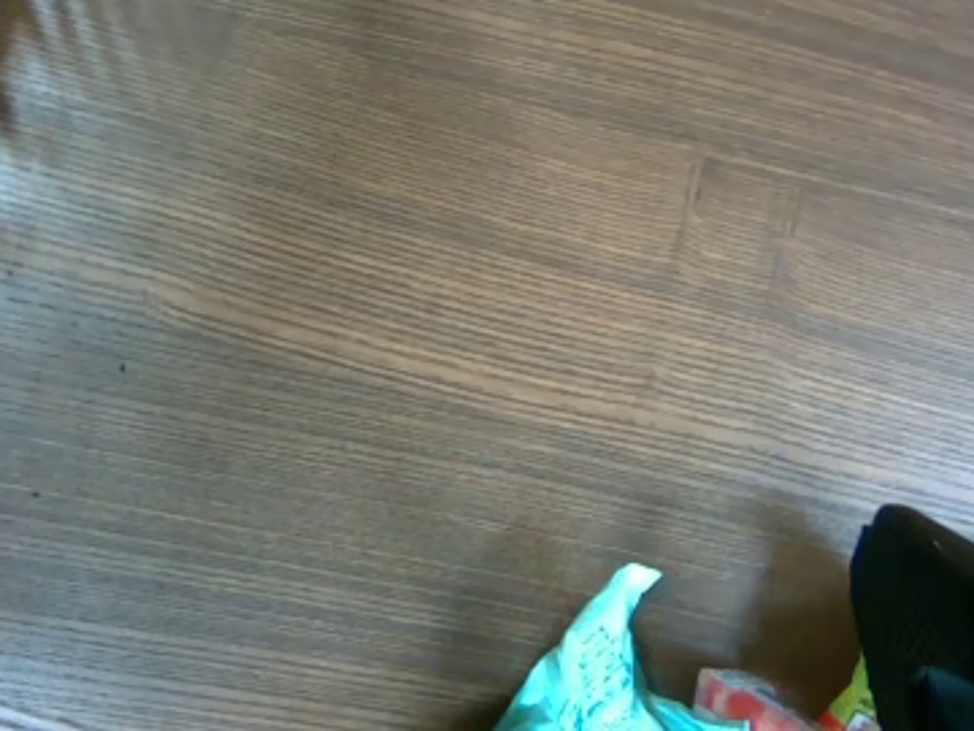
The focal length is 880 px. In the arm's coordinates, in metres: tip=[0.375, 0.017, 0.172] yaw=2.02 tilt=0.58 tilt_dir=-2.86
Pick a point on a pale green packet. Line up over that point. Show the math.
Pale green packet: pixel (585, 689)
Going straight down, the gripper lands at: (353, 422)
Gap right in the picture ~ 0.067 m
Gap up in the picture ~ -0.073 m
Picture right, in the arm's axes = (cos(yaw), sin(yaw)) = (cos(2.02), sin(2.02)) = (-0.434, 0.901)
Picture up, in the arm's axes = (-sin(yaw), cos(yaw)) = (-0.901, -0.434)
Move = gap right * picture right + gap up * picture up = 0.067 * (-0.434, 0.901) + (-0.073) * (-0.901, -0.434) = (0.037, 0.092) m
New position = tip + move = (0.375, 0.017) + (0.037, 0.092) = (0.412, 0.109) m
Length of the move = sqrt(0.037**2 + 0.092**2) = 0.099 m
Lined up before moving (within 0.02 m)? 0.099 >= 0.02, so no
